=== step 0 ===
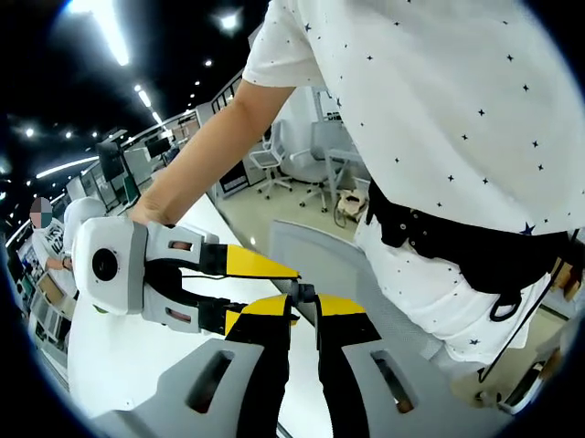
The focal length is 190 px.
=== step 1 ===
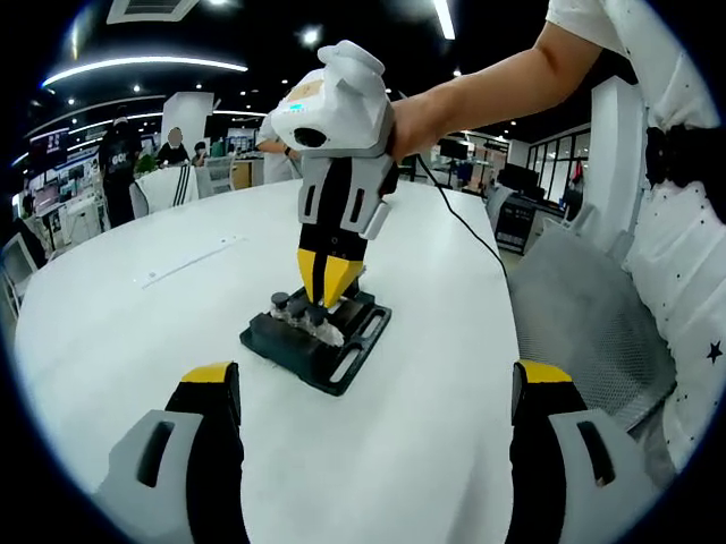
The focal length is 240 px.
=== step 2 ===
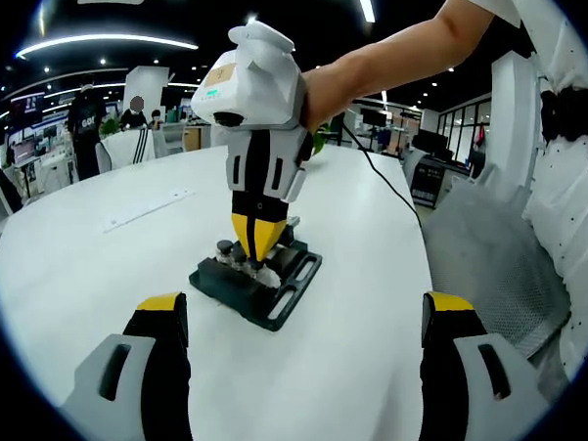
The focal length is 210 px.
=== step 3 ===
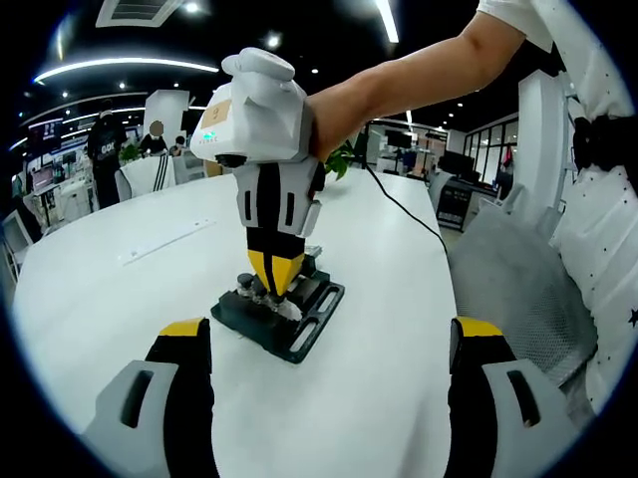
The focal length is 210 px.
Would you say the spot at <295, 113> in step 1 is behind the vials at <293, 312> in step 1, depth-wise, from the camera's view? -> no
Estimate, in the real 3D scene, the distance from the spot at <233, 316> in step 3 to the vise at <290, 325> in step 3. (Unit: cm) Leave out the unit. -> 6.4
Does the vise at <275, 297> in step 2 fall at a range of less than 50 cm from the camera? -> yes
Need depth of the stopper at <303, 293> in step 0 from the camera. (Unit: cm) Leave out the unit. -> 12.0
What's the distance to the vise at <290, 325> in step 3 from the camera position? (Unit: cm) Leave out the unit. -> 21.2
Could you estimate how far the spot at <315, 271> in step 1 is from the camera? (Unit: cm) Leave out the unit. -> 20.5
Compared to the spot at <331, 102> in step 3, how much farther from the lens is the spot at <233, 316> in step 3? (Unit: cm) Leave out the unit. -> 5.4
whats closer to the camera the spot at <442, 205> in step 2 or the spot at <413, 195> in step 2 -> spot at <442, 205> in step 2
